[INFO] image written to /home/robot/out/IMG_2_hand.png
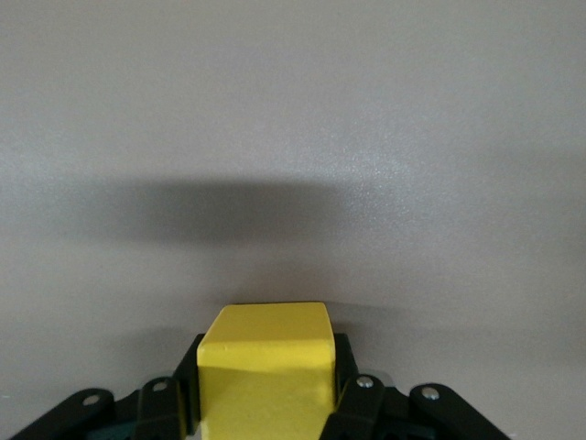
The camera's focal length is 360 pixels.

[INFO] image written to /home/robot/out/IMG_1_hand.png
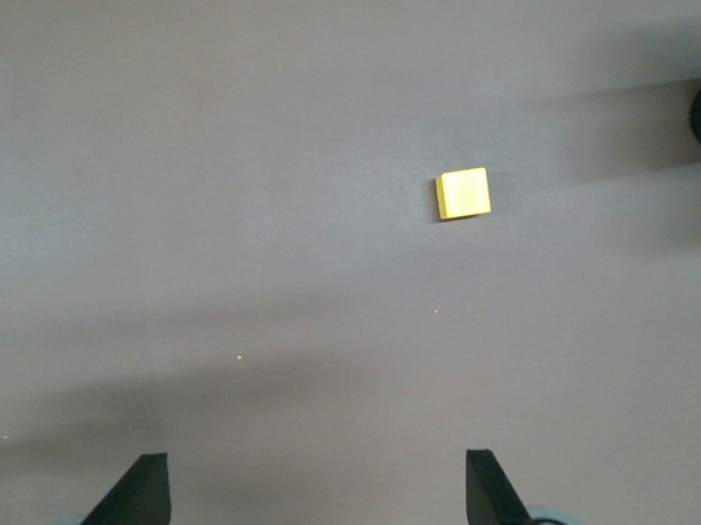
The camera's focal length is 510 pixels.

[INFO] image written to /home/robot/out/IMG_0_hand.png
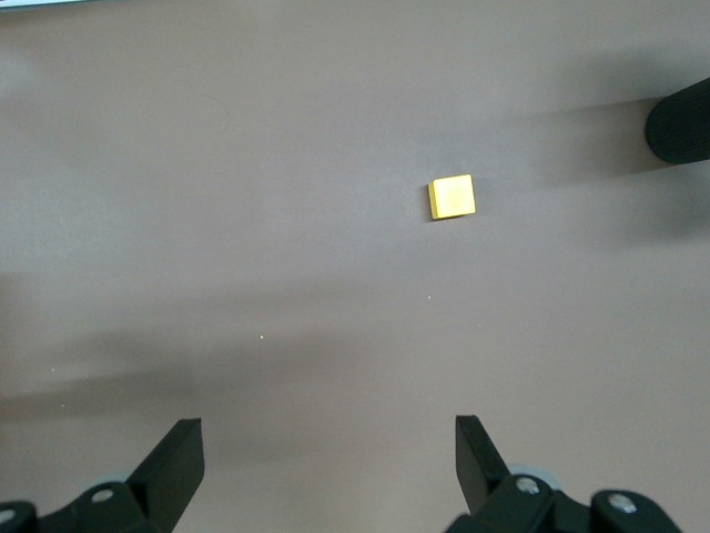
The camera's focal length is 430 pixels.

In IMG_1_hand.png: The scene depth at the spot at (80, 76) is 0.594 meters.
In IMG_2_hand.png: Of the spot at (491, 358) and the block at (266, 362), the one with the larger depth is the spot at (491, 358).
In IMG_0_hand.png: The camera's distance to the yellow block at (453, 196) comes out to 0.552 meters.
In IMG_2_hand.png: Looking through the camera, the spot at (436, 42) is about 0.158 meters away.
